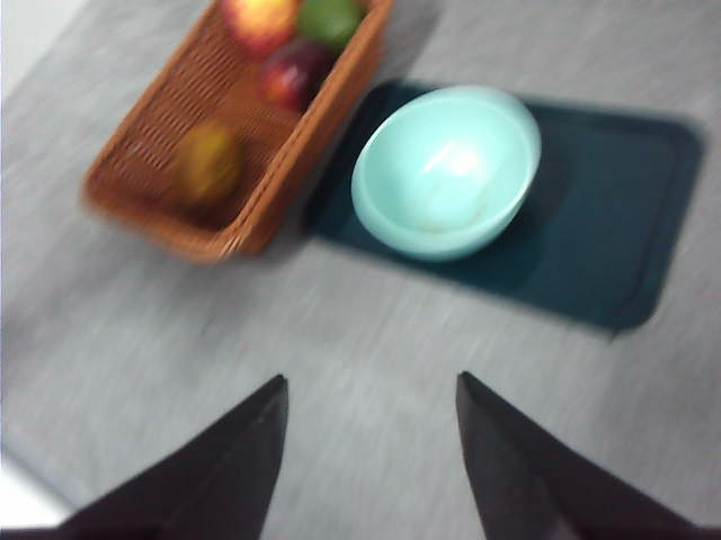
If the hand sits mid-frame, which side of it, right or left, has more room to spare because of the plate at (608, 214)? left
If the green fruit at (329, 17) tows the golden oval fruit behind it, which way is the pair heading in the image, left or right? right
